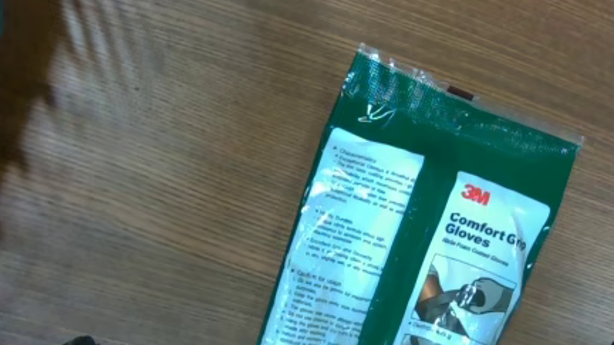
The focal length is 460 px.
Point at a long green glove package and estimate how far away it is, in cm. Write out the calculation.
Pixel: (434, 190)
Edges: (288, 247), (501, 332)
Apparent size = √((501 − 288)² + (332 − 247)²) = 229 px
Physical size ≈ 12.6 cm
Depth = focal length × physical size ÷ apparent size = 460 × 12.6 ÷ 229 = 25.3 cm
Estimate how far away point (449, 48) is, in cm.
26.4
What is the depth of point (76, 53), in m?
0.238
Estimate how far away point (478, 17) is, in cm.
26.5
